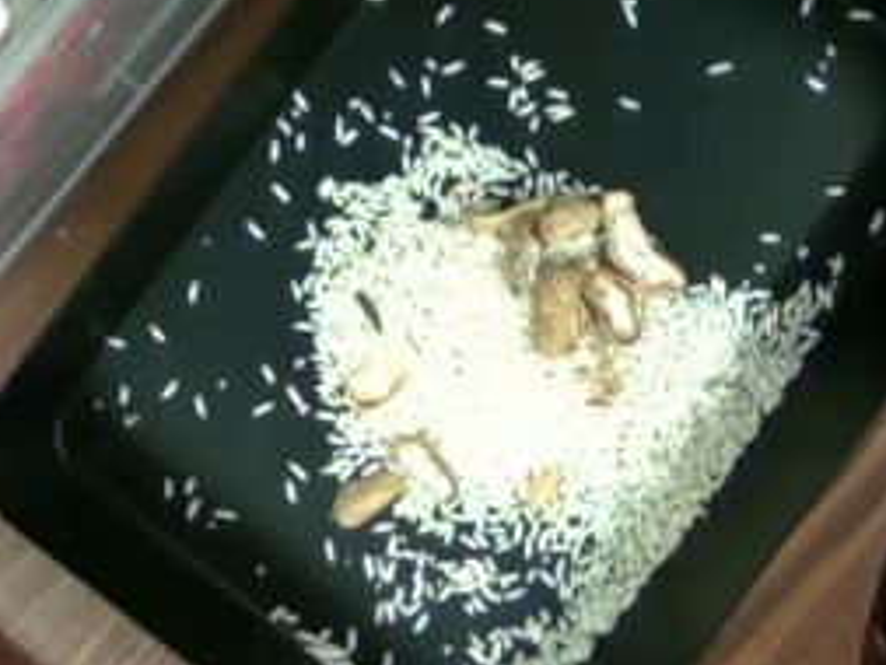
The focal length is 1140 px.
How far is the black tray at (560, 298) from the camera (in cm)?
31.4
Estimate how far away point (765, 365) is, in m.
0.325
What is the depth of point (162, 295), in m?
0.337
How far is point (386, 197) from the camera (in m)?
0.334
